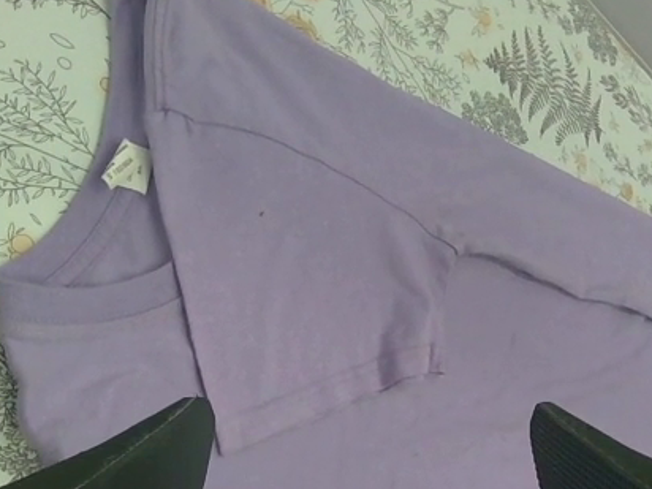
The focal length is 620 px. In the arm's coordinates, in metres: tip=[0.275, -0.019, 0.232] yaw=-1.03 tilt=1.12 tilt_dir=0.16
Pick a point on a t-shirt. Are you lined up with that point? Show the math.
T-shirt: pixel (341, 263)
Spot straight below the gripper: (118, 410)
Error right in the image: about 0.133 m
Error up in the image: about 0.095 m
Image right, in the arm's axes = (cos(yaw), sin(yaw)) = (cos(-1.03), sin(-1.03)) = (0.515, -0.857)
Image up, in the arm's axes = (-sin(yaw), cos(yaw)) = (0.857, 0.515)
Move = error right * image right + error up * image up = 0.133 * (0.515, -0.857) + 0.095 * (0.857, 0.515) = (0.150, -0.065) m
Goal = tip + move = (0.275, -0.019) + (0.150, -0.065) = (0.425, -0.084) m
Length of the move = sqrt(0.150^2 + (-0.065)^2) = 0.163 m
Lined up (within 0.02 m)? 0.163 >= 0.02, so no
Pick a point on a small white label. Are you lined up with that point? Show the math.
Small white label: pixel (128, 171)
Spot straight below the gripper: (118, 410)
Error right in the image: about -0.004 m
Error up in the image: about 0.124 m
Image right, in the arm's axes = (cos(yaw), sin(yaw)) = (cos(-1.03), sin(-1.03)) = (0.515, -0.857)
Image up, in the arm's axes = (-sin(yaw), cos(yaw)) = (0.857, 0.515)
Move = error right * image right + error up * image up = -0.004 * (0.515, -0.857) + 0.124 * (0.857, 0.515) = (0.104, 0.067) m
Goal = tip + move = (0.275, -0.019) + (0.104, 0.067) = (0.379, 0.048) m
Length of the move = sqrt(0.104^2 + 0.067^2) = 0.124 m
Lined up (within 0.02 m)? 0.124 >= 0.02, so no
